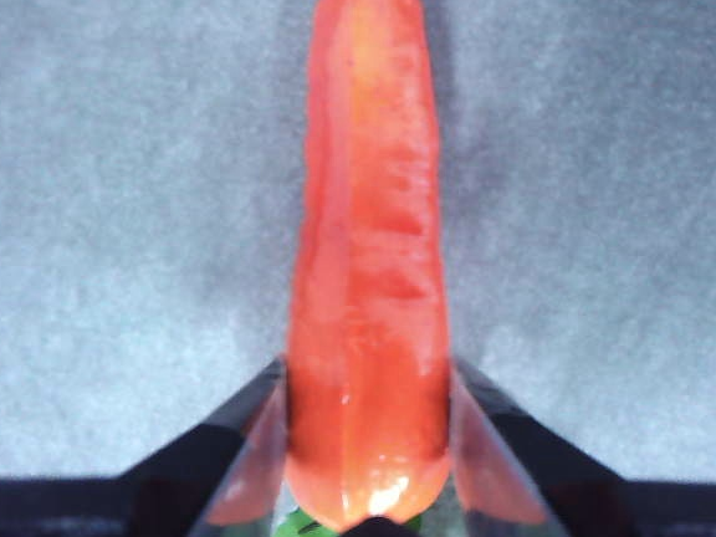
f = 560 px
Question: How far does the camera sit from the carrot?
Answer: 11.2 cm

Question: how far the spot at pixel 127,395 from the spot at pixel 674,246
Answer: 14.9 cm

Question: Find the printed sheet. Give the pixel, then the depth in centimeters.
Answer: No printed sheet visible

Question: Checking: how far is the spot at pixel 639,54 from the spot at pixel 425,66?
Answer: 5.5 cm

